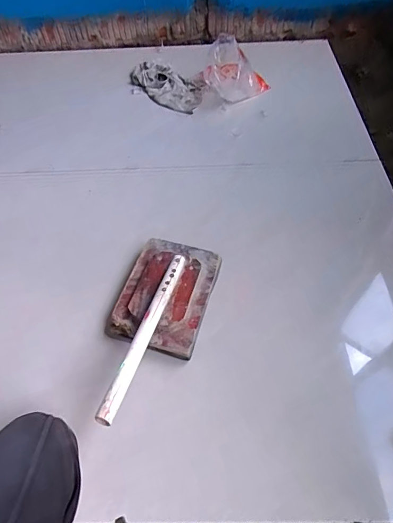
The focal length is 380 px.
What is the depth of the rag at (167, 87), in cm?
115.0
